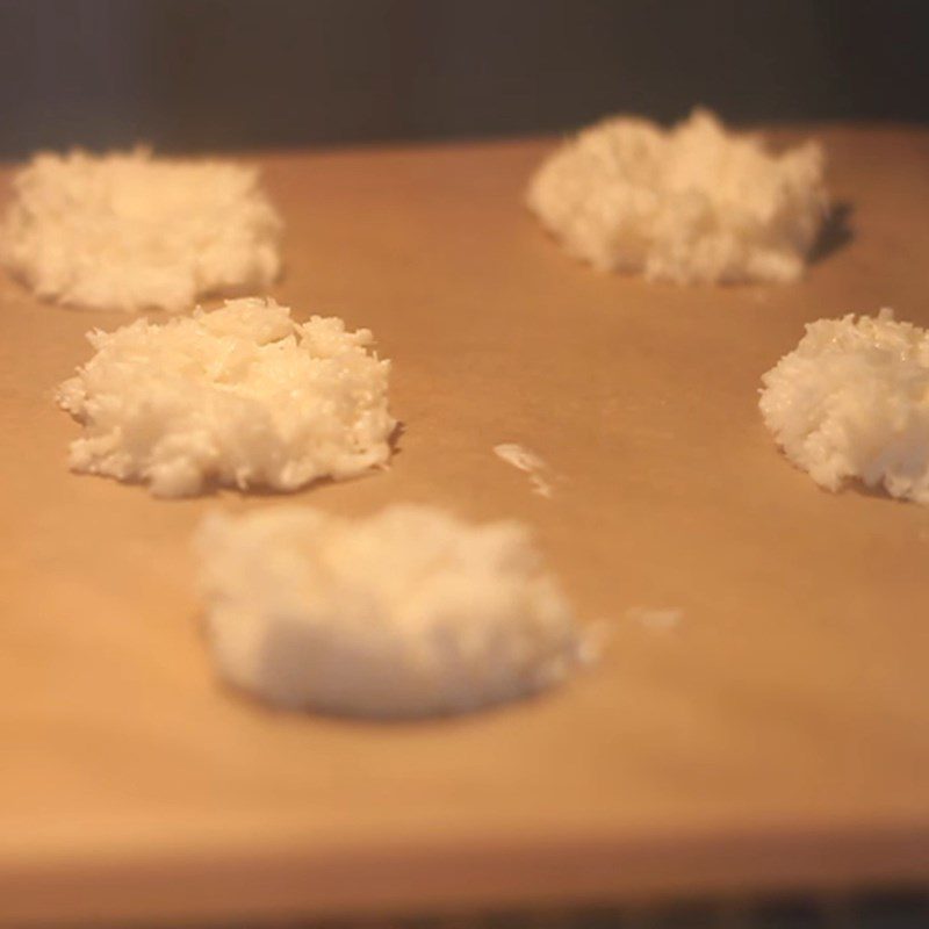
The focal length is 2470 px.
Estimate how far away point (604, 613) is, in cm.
32.3
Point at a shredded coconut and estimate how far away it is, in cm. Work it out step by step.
Location: (383, 610)
Opposite edges: (206, 592), (582, 638)
Size in pixels = √((582 - 206)² + (638 - 592)²) = 379 px
Actual size ≈ 4.7 cm
Depth = focal length × actual size / size in pixels = 2470 × 4.7 / 379 = 30.6 cm
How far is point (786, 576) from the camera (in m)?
0.334
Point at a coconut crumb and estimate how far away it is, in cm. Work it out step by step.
Location: (528, 467)
Opposite edges: (502, 443), (554, 490)
Size in pixels = √((554 - 502)² + (490 - 443)²) = 70 px
Actual size ≈ 1.0 cm
Depth = focal length × actual size / size in pixels = 2470 × 1.0 / 70 = 35.3 cm
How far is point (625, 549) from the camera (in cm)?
33.8
